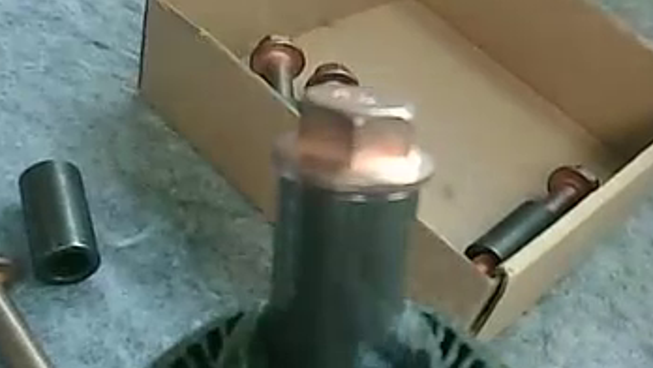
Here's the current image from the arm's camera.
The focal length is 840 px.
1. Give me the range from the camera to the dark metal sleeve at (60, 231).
23.3 centimeters
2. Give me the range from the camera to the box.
36.6 centimeters
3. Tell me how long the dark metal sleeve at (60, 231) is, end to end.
3.6 centimeters
